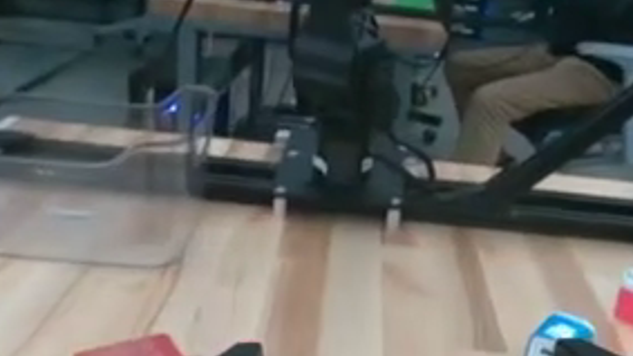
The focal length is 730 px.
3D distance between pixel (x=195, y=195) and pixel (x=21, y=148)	25 cm.
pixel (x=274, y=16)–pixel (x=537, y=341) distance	161 cm.
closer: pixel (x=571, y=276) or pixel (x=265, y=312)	Pixel (x=265, y=312).
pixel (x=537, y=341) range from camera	46 cm.
